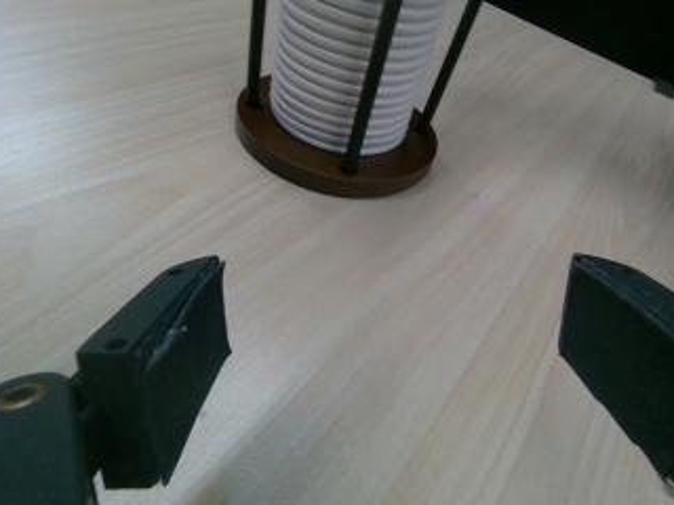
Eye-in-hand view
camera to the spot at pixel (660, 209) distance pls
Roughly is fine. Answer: 284 mm
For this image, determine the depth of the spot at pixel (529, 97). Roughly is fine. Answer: 363 mm
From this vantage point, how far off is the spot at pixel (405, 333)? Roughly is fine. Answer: 168 mm
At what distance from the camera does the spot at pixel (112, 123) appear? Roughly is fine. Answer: 213 mm
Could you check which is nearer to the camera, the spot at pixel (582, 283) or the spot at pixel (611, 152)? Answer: the spot at pixel (582, 283)
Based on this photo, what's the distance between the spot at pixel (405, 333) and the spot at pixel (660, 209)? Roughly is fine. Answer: 223 mm
